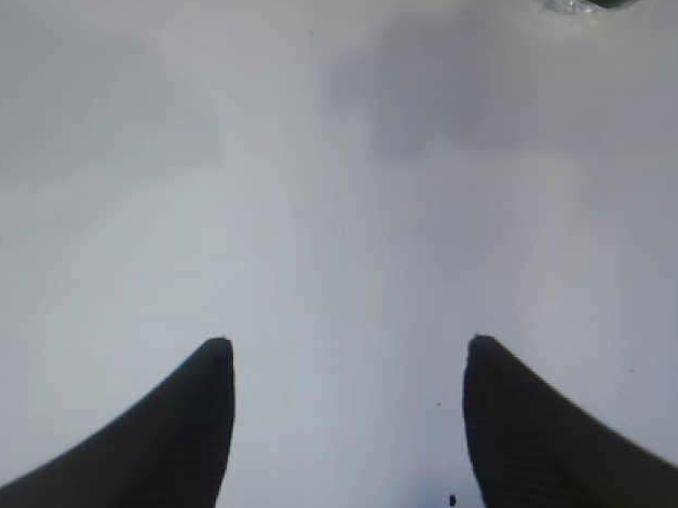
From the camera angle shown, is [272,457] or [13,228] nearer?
[13,228]

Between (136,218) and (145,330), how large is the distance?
0.184ft

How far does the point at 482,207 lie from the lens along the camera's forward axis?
10.55 inches

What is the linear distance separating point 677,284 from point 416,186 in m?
0.151

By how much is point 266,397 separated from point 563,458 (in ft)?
0.721

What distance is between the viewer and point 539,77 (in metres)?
0.258

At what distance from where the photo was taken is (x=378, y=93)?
25.4cm

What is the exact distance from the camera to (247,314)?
0.883 feet

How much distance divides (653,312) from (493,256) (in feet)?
0.308

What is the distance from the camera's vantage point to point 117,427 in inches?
3.27

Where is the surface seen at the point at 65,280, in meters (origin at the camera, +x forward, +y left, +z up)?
(0.259, 0.132, -0.013)

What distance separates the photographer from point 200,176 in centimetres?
25.5

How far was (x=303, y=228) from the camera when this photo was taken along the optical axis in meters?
0.263

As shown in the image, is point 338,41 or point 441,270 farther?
point 441,270

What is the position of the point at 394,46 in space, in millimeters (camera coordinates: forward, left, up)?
(250, -26, 99)

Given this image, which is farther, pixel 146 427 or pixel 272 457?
pixel 272 457

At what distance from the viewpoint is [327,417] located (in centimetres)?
28.2

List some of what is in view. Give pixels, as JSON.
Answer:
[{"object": "water bottle", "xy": [582, 4]}]
